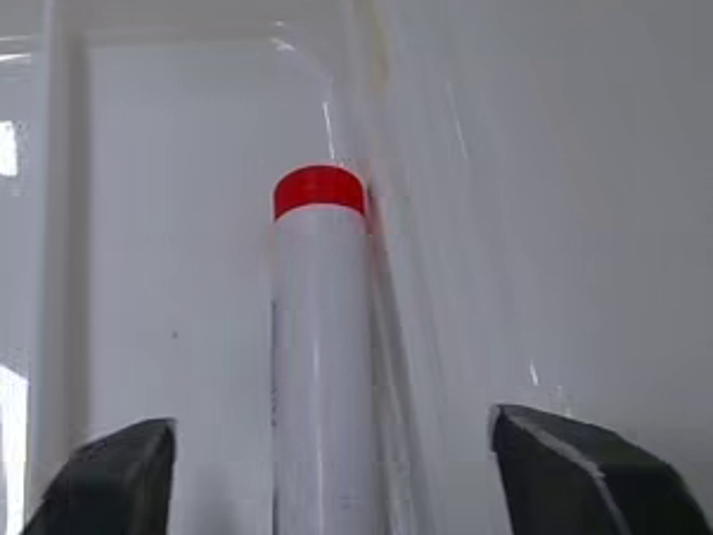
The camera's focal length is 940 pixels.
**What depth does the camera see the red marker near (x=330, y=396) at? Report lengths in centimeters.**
It's roughly 11.4 cm from the lens.

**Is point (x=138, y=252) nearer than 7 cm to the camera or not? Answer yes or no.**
No

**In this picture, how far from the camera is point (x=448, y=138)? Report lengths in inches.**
Point (x=448, y=138) sits about 6.1 in away.

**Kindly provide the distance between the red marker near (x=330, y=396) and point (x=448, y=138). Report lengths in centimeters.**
Somewhere around 5.8 cm.

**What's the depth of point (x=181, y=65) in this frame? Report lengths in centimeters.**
Maybe 16.1 cm.

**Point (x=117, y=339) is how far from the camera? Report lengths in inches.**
It's roughly 5.2 in from the lens.

